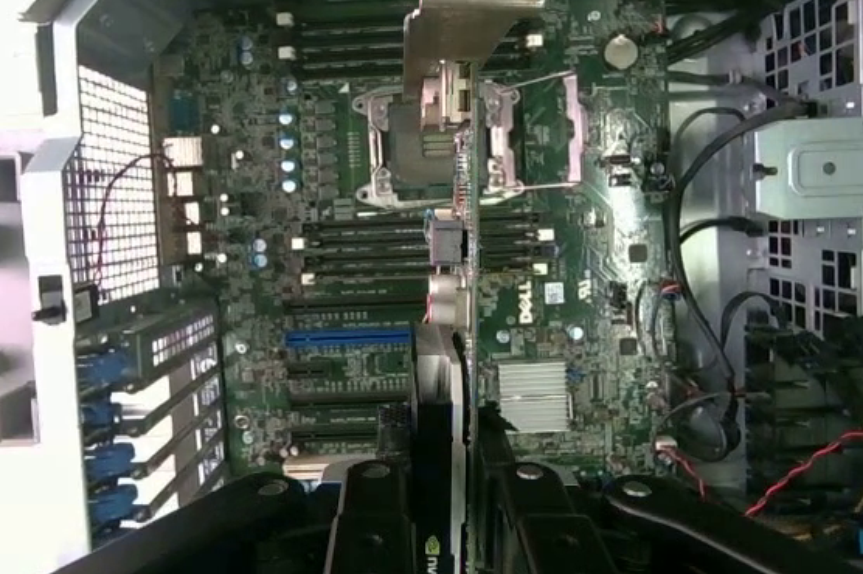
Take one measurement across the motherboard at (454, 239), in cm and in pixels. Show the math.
Actual span ≈ 29.6 cm
Edges: (178, 250), (662, 231)
Apparent span = √((662 - 178)² + (250 - 231)²) = 484 px
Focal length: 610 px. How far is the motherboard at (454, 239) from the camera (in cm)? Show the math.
Distance from the camera = focal length · actual span / apparent span = 610 · 29.6 / 484 = 37.3 cm
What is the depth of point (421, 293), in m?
0.380
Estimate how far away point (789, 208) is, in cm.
29.6
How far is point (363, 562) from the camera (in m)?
0.077
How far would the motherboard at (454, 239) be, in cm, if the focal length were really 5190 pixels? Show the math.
Distance from the camera = focal length · actual span / apparent span = 5190 · 29.6 / 484 = 317.4 cm
